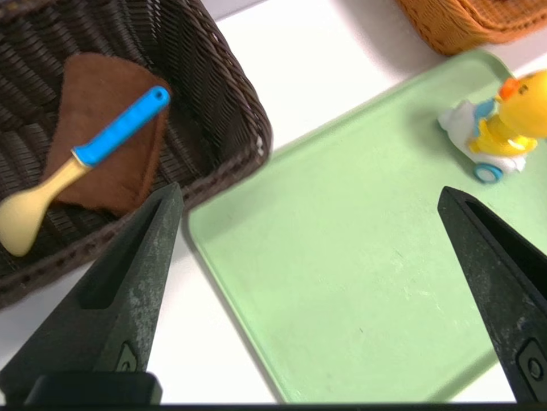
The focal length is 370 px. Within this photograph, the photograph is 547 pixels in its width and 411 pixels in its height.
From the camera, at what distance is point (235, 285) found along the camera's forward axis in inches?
13.02

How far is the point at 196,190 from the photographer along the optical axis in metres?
0.248

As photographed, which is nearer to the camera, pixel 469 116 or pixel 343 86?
pixel 469 116

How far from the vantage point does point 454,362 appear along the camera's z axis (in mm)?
324

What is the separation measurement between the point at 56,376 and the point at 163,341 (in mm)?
278

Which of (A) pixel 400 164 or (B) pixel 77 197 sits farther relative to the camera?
(A) pixel 400 164

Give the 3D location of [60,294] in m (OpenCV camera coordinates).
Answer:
(-0.186, 0.078, 0.322)

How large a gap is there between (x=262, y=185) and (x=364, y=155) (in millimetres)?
108

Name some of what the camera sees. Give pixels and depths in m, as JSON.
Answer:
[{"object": "blue-handled spatula", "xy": [88, 154], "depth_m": 0.256}, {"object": "brown towel", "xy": [87, 99], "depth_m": 0.283}]

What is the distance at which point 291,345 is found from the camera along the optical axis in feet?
1.051

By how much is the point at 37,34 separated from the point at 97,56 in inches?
1.81

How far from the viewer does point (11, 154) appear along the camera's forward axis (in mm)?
331

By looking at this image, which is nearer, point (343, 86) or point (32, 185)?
point (32, 185)

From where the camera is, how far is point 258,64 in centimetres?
39.3

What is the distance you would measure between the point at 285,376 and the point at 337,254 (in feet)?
0.380

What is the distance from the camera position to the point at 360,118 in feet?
1.248

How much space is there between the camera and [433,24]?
372 mm

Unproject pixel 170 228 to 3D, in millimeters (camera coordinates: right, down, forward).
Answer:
(-31, 7, 112)
